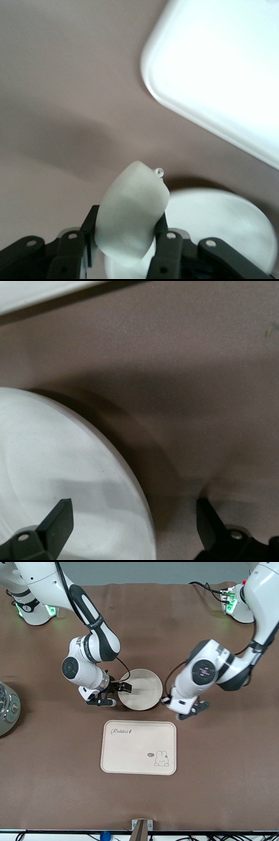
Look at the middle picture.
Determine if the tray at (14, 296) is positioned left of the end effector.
Yes.

